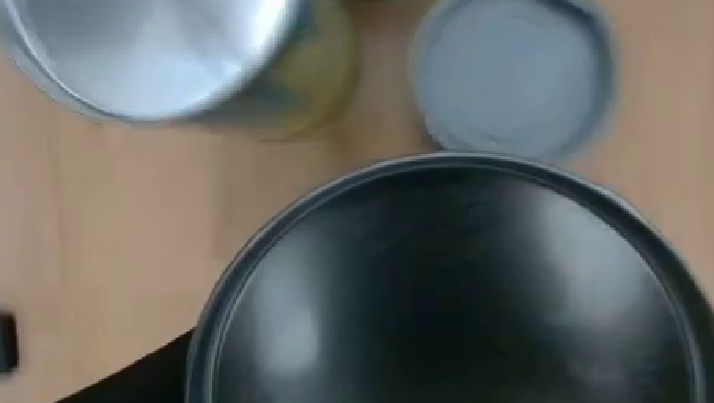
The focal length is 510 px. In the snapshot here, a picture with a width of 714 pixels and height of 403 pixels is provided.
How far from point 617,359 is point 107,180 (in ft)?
0.667

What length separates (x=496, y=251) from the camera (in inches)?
2.63

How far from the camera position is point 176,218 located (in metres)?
0.211

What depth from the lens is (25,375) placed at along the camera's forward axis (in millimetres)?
226

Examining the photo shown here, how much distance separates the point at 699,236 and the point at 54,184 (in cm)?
25.9

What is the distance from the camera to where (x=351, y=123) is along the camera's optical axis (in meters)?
0.200

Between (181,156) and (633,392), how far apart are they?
185 mm

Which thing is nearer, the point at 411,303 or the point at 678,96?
the point at 411,303

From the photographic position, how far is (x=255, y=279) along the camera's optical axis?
6.8 centimetres

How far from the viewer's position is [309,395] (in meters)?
0.066

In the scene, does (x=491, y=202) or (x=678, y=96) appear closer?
(x=491, y=202)

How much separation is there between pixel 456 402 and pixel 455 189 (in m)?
0.028

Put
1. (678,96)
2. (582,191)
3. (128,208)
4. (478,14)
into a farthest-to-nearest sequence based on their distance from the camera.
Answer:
(128,208), (678,96), (478,14), (582,191)

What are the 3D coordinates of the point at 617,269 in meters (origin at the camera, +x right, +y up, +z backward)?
(0.034, -0.009, -0.065)

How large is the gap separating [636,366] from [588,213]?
0.81 inches

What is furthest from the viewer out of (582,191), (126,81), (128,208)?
(128,208)

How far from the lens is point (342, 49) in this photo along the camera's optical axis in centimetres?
16.4

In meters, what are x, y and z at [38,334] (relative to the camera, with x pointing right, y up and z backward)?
(-0.137, -0.057, -0.223)

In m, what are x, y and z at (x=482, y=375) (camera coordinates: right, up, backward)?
(0.017, -0.023, -0.066)

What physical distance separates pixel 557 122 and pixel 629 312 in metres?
0.115

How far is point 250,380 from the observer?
67mm

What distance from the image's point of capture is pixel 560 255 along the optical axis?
6.6 centimetres

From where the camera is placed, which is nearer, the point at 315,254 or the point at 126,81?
the point at 315,254
